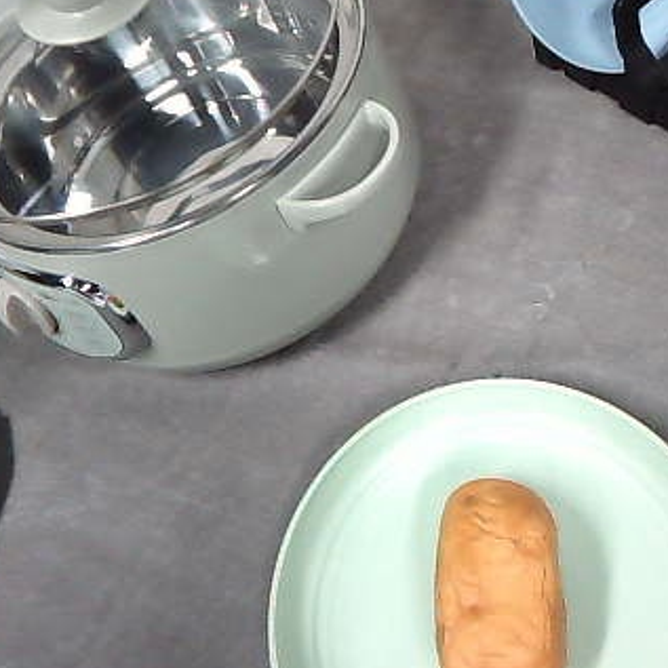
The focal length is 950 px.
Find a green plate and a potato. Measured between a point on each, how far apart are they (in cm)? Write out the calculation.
Green plate: at (654, 595), depth ~ 40.1 cm
Potato: at (500, 588), depth ~ 37.3 cm
Gap in the image plane ~ 7.0 cm
Depth gap = 40.1 - 37.3 = 2.8 cm
Distance = sqrt(gap in the image plane**2 + depth gap**2) = sqrt(7.0**2 + 2.8**2) = 7.5 cm
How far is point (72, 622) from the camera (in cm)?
47.2
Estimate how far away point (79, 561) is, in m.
0.492
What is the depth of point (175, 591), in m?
0.468
